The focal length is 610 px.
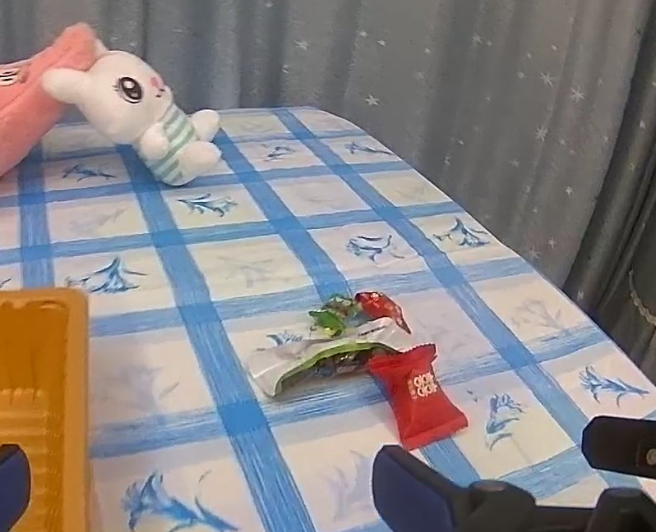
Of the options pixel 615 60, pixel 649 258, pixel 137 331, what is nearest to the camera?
pixel 137 331

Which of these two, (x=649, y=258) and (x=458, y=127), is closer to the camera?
(x=458, y=127)

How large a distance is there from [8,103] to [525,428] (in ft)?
1.79

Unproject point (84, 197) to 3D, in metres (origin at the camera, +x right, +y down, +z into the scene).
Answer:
(-0.246, -0.073, 0.589)

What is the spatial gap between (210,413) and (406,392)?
12.8cm

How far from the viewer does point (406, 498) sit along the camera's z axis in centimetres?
11.6

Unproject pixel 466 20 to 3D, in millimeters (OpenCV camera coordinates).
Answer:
(272, -451, 1057)

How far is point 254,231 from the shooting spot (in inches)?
22.60

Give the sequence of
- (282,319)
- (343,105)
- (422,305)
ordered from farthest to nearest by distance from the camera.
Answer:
(343,105) > (422,305) > (282,319)

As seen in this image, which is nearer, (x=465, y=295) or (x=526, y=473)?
(x=526, y=473)

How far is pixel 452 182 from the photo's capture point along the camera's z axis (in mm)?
1290

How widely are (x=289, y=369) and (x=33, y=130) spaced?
0.39 meters

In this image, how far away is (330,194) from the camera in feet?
2.19

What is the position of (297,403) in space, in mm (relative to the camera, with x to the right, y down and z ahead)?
(-19, 91, 402)

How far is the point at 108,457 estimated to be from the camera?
335 mm

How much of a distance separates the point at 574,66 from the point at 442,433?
1.01m

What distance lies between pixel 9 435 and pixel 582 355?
0.45 metres

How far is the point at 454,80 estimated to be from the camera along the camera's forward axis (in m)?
1.12

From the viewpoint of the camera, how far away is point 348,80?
0.99 m

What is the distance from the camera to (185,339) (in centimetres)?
43.6

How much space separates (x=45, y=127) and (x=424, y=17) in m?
0.65

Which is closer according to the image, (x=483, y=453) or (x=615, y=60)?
(x=483, y=453)

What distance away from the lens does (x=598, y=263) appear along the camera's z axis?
4.914 ft
